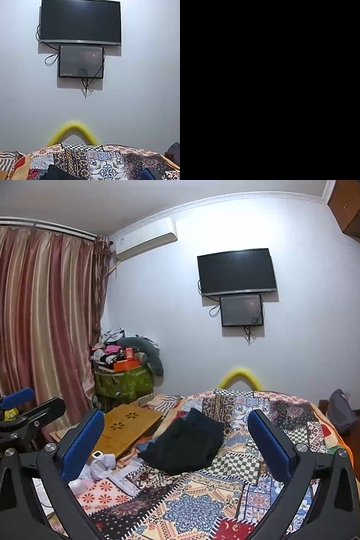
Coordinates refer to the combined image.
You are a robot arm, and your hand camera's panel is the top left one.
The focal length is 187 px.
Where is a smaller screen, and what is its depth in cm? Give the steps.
Location: (81, 62)
Opposite edges: (57, 62), (103, 64)
Apparent span = sqrt((103 - 57)^2 + (64 - 62)^2) = 46 px
Physical span: about 40.8 cm
Distance from the camera = focal length * physical span / apparent span = 187 * 40.8 / 46 = 165.9 cm
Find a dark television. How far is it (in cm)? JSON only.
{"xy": [80, 21], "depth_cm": 150.8}
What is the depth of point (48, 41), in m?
1.558
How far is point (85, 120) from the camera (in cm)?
175.8
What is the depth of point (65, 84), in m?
1.694
